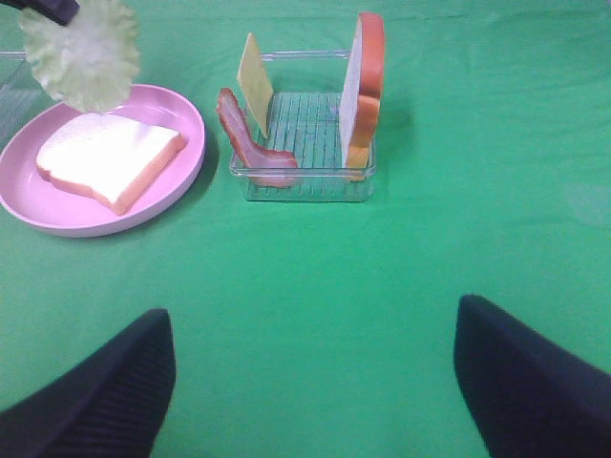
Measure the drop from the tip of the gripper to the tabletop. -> 23.4 cm.
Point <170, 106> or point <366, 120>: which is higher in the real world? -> Point <366, 120>.
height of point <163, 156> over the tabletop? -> 1.6 cm.
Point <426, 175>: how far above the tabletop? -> 0.0 cm.
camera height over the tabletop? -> 34.8 cm.
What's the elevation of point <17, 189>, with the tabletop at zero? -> 1.5 cm.
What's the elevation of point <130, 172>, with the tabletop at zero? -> 2.4 cm.
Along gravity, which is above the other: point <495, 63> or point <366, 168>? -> Point <366, 168>.
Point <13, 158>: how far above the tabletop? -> 2.3 cm.
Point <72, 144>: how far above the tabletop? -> 2.6 cm.
